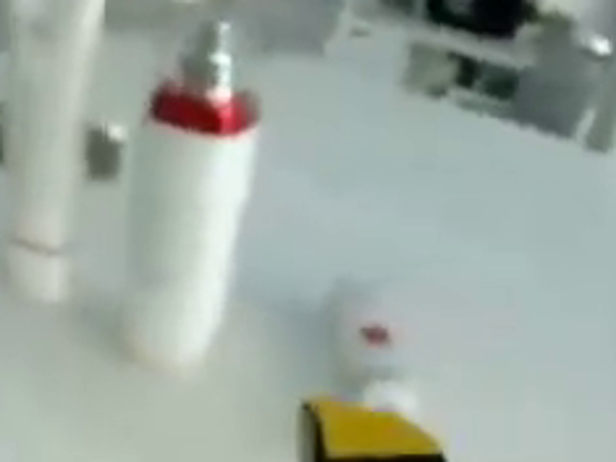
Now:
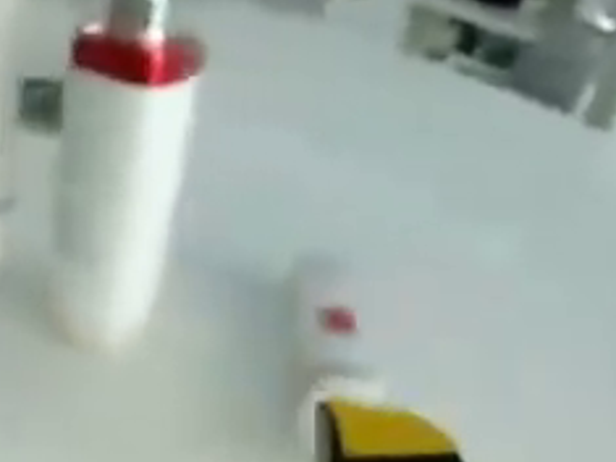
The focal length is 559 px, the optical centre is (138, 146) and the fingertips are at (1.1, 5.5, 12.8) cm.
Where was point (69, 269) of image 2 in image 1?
[142, 304]
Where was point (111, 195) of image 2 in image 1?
[181, 236]
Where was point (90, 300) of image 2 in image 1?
[162, 331]
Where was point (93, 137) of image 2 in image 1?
[164, 184]
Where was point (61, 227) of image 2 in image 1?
[133, 265]
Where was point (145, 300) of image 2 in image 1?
[211, 330]
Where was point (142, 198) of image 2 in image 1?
[210, 237]
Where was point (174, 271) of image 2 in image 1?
[235, 302]
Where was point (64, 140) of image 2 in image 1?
[131, 186]
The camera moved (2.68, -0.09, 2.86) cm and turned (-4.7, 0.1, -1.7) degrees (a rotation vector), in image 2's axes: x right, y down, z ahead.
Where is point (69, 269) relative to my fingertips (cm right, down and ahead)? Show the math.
Same point in image 1: (142, 304)
Lens distortion: small
Corrected for the turn = (142, 304) rotated by (4.7, -0.1, 1.7) degrees = (137, 256)
Parallax in x = 137 − 69 = 68 px
Pixels from centre = 137 − 138 = -1 px
Depth = (focal length × move right − pixels from centre × move ahead) / parallax = (559 × 2.68 − (-1) × 2.86) / 68 = (1498.12 − (-2.86)) / 68 = 1500.98 / 68 = 22.1 cm
Right of the camera ≈ -2.8 cm
Down from the camera ≈ 5.0 cm
Offset = (right, down, depth) − fingertips = (-2.8, 5.0, 22.1) − (1.1, 5.5, 12.8) = (-3.9, -0.5, 9.3) cm
Between the fingers? no
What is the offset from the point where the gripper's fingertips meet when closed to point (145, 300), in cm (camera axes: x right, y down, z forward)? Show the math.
Same point in image 1: (211, 330)
Lens distortion: small
Corrected for the turn = (211, 330) rotated by (4.7, -0.1, 1.7) degrees = (204, 282)
Parallax in x = 204 − 145 = 59 px
Pixels from centre = 204 − 138 = 66 px
Depth = (focal length × move right − pixels from centre × move ahead) / parallax = (559 × 2.68 − 66 × 2.86) / 59 = (1498.12 − 188.76) / 59 = 1309.36 / 59 = 22.2 cm
Right of the camera ≈ 0.3 cm
Down from the camera ≈ 6.3 cm
Offset = (right, down, depth) − fingertips = (0.3, 6.3, 22.2) − (1.1, 5.5, 12.8) = (-0.8, 0.8, 9.4) cm
Between the fingers? no
